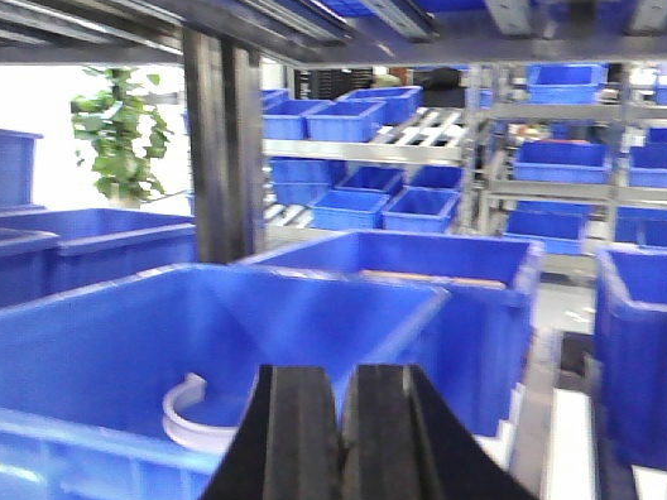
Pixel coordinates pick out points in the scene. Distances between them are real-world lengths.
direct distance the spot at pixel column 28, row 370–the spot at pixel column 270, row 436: 0.479 m.
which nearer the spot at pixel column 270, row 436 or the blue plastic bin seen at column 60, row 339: The spot at pixel column 270, row 436.
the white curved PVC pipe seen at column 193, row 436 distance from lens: 0.577 m.
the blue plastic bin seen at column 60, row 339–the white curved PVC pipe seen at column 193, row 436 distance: 0.147 m.
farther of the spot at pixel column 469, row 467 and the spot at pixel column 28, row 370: The spot at pixel column 28, row 370.
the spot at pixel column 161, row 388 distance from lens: 0.678 m.
